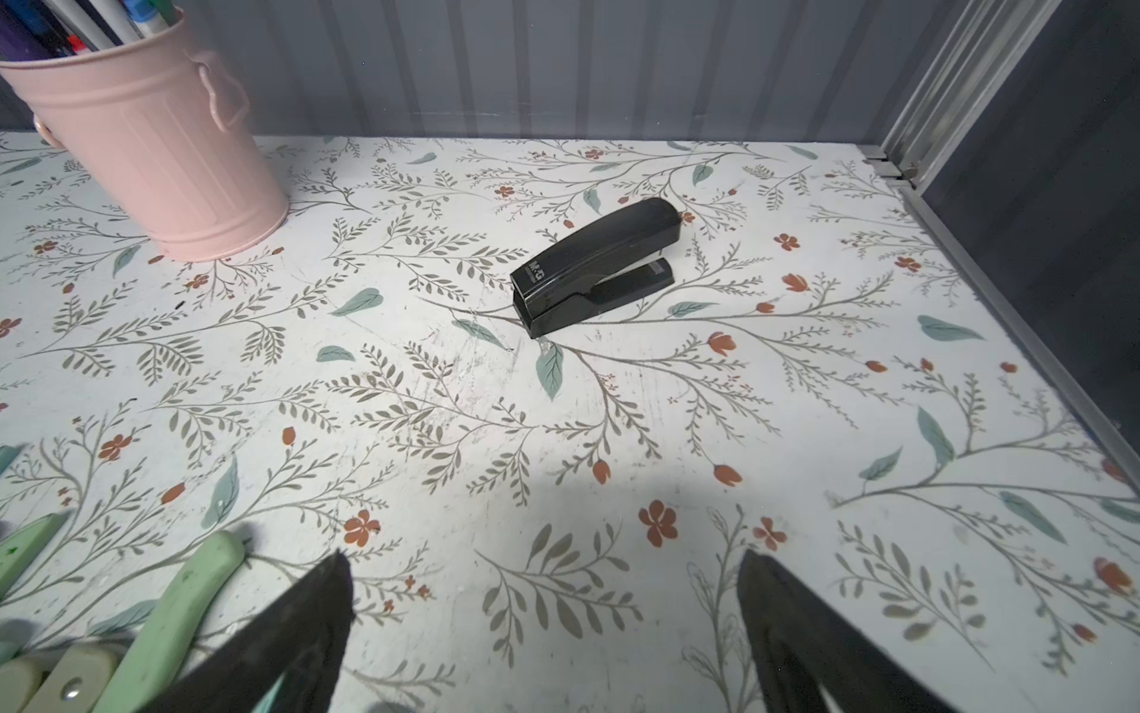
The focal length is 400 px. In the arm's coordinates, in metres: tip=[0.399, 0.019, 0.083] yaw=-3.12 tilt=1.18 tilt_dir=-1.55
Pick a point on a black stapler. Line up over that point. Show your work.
Black stapler: pixel (597, 264)
Where the gripper would land: (555, 633)
Error right in the image ≈ 0.021 m
Error up in the image ≈ 0.154 m
Image right, in the arm's axes = (cos(yaw), sin(yaw)) = (cos(-3.12), sin(-3.12)) = (-1.000, -0.022)
Image up, in the arm's axes = (-sin(yaw), cos(yaw)) = (0.022, -1.000)
Move = error right × image right + error up × image up = 0.021 × (-1.000, -0.022) + 0.154 × (0.022, -1.000) = (-0.018, -0.154) m
Target = tip + move = (0.399, 0.019) + (-0.018, -0.154) = (0.381, -0.135) m
Distance to move = √((-0.018)² + (-0.154)²) = 0.155 m
Already lined up (within 0.02 m)? 0.155 ≥ 0.02, so no
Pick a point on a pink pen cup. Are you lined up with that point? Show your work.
Pink pen cup: pixel (141, 141)
Where the gripper would land: (555, 633)
Error right in the image ≈ -0.239 m
Error up in the image ≈ 0.207 m
Image right, in the arm's axes = (cos(yaw), sin(yaw)) = (cos(-3.12), sin(-3.12)) = (-1.000, -0.022)
Image up, in the arm's axes = (-sin(yaw), cos(yaw)) = (0.022, -1.000)
Move = error right × image right + error up × image up = -0.239 × (-1.000, -0.022) + 0.207 × (0.022, -1.000) = (0.244, -0.202) m
Target = tip + move = (0.399, 0.019) + (0.244, -0.202) = (0.643, -0.183) m
Distance to move = √(0.244² + (-0.202)²) = 0.317 m
Lined up (within 0.02 m)? 0.317 ≥ 0.02, so no
